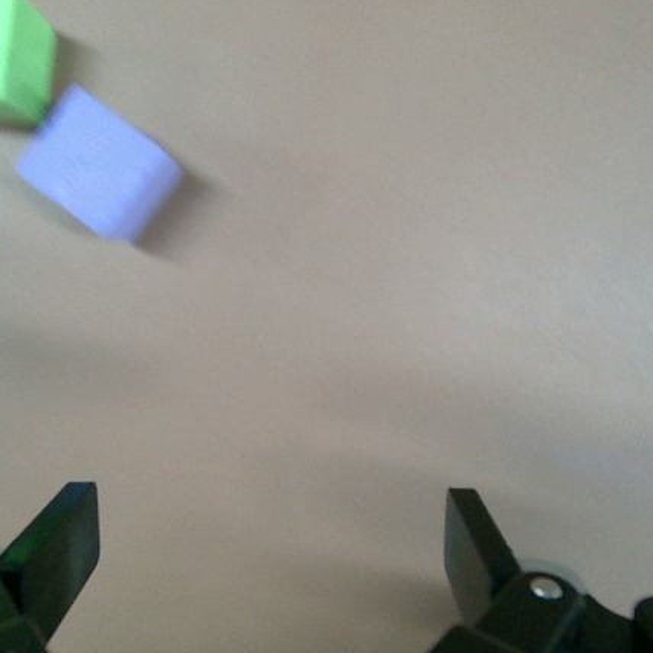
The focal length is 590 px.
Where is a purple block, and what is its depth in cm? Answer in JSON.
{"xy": [89, 160], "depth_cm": 31.8}
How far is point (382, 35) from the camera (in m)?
0.383
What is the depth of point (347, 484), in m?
0.395
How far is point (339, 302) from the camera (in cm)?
38.9
